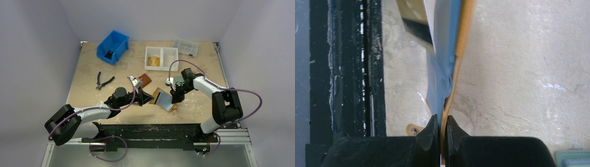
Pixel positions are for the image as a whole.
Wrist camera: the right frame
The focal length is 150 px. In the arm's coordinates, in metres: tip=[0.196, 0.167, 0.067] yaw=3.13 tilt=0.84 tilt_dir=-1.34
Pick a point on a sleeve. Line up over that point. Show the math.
Sleeve: pixel (442, 120)
Going straight down, the gripper lands at: (454, 115)
Error right in the picture ≈ 0.007 m (measured in the arm's xy plane; from this camera angle, the point appears left of the landing spot)
Error up in the picture ≈ 0.006 m (measured in the arm's xy plane; from this camera angle, the point appears below the landing spot)
Picture right, in the arm's axes = (cos(yaw), sin(yaw)) = (cos(3.13), sin(3.13)) = (-1.000, 0.012)
Picture up, in the arm's axes = (-sin(yaw), cos(yaw)) = (-0.012, -1.000)
Move = error right × picture right + error up × picture up = 0.007 × (-1.000, 0.012) + 0.006 × (-0.012, -1.000) = (-0.007, -0.006) m
Goal = tip + move = (0.196, 0.167) + (-0.007, -0.006) = (0.189, 0.161) m
Length of the move = √((-0.007)² + (-0.006)²) = 0.009 m
Lined up to begin with (within 0.02 m)? 0.009 < 0.02, so yes
